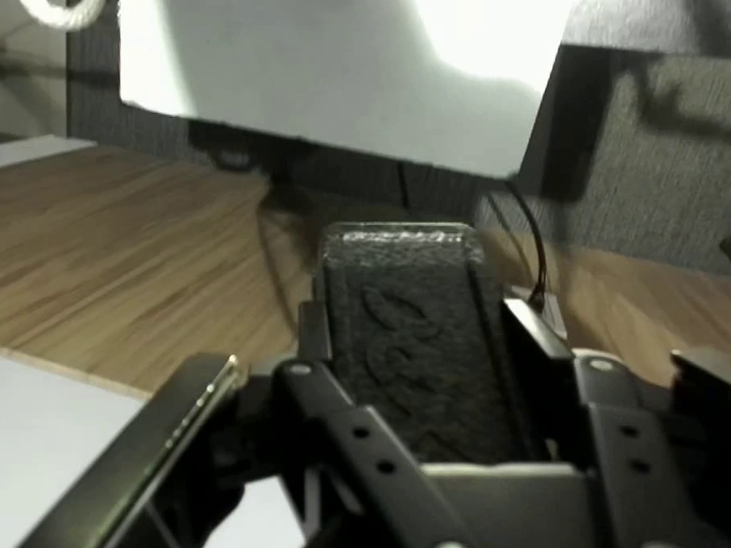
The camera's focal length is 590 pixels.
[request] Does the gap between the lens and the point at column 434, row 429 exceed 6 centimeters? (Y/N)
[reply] Y
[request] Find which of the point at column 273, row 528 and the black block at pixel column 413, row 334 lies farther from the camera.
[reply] The point at column 273, row 528
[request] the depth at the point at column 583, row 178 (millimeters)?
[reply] 1267 millimeters
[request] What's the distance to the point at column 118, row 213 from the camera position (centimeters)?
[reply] 95.4 centimeters
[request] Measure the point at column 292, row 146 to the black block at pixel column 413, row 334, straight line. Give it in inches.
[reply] 47.5 inches
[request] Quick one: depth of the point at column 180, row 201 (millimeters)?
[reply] 1070 millimeters
